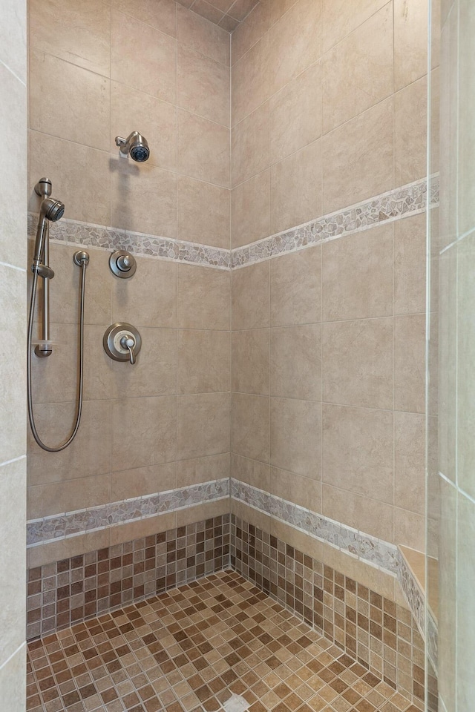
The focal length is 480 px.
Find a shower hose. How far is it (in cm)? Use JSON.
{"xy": [80, 357], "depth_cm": 178.6}
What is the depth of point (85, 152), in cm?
182.9
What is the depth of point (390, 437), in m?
1.524
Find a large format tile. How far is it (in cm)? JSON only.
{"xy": [359, 159], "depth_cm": 162.7}
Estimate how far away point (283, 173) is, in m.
1.946
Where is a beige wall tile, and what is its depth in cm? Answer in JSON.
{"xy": [358, 70], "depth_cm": 162.9}
